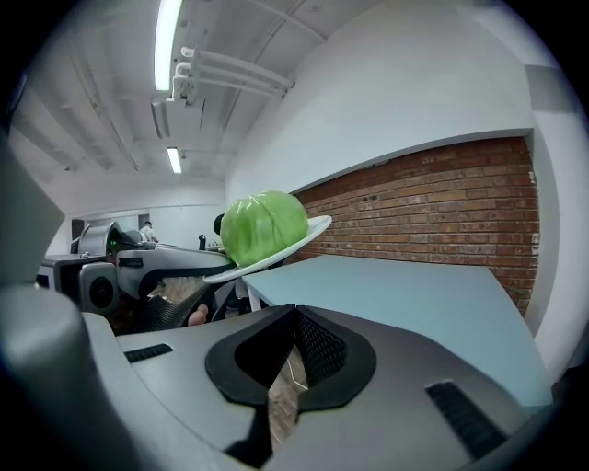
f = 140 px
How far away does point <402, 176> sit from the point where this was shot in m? About 0.70 m from the camera.
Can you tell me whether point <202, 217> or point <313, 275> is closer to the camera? The nearer one is point <313, 275>.
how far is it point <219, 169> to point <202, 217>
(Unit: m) ~1.47 m
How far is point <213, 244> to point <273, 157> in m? Just about 3.27 m.
